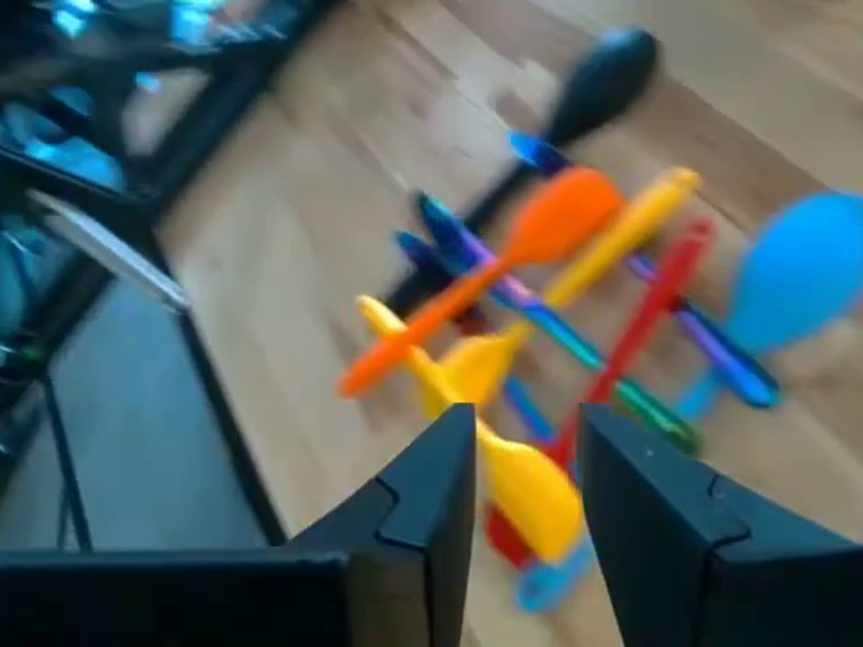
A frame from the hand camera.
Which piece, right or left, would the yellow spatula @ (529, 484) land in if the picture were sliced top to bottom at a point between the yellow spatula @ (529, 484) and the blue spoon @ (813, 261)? left
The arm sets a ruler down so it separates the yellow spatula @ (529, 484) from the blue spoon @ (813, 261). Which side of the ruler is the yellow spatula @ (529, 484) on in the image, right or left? left
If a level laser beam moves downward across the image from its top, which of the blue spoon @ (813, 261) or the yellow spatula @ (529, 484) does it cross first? the blue spoon
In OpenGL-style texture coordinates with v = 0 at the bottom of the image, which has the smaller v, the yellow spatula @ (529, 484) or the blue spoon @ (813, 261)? the yellow spatula
